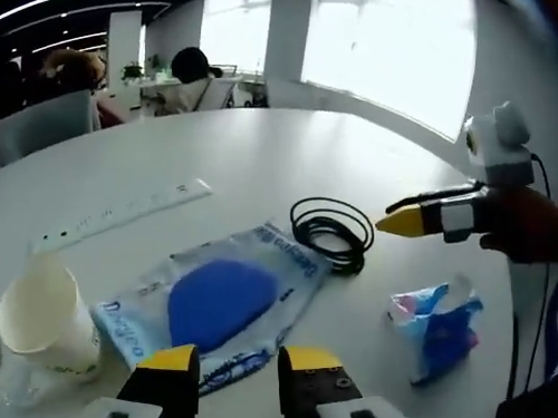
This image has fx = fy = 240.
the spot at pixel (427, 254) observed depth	31.0 cm
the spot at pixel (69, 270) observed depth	19.7 cm
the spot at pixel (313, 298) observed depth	22.8 cm
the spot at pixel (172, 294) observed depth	19.4 cm
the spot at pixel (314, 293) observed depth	23.3 cm
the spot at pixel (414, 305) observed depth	23.0 cm
